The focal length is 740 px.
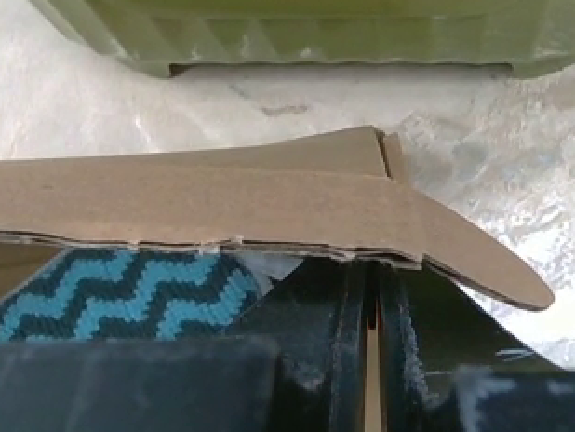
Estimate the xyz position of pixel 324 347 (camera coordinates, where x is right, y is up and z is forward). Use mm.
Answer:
(4, -14, 81)

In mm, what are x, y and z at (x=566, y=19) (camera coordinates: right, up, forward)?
(82, 58, 204)

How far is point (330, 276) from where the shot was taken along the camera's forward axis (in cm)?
10.5

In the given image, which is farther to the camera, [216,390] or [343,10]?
[343,10]

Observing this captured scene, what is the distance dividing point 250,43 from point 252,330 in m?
0.162

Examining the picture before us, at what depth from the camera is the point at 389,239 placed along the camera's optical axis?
3.82 inches

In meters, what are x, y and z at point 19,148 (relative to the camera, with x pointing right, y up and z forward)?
(-0.100, 0.026, 0.287)

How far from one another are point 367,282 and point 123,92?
20.4 cm

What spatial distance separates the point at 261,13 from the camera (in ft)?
0.694

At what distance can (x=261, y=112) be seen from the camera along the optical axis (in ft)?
0.898

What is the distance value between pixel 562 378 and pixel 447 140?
0.231m

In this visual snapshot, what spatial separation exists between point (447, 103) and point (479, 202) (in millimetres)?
39

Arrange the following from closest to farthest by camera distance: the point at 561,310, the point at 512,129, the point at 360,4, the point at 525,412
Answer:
1. the point at 525,412
2. the point at 360,4
3. the point at 561,310
4. the point at 512,129

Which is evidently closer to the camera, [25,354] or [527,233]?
[25,354]

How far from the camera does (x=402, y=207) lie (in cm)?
10.3

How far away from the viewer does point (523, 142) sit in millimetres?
251

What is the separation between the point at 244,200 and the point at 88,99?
0.653 feet

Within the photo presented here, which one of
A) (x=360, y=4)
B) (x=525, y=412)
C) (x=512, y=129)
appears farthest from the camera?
(x=512, y=129)

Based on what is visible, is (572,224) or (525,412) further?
(572,224)

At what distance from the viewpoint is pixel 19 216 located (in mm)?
114

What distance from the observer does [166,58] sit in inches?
9.88

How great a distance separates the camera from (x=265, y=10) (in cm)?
21.0

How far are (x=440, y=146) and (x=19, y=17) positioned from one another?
0.592ft
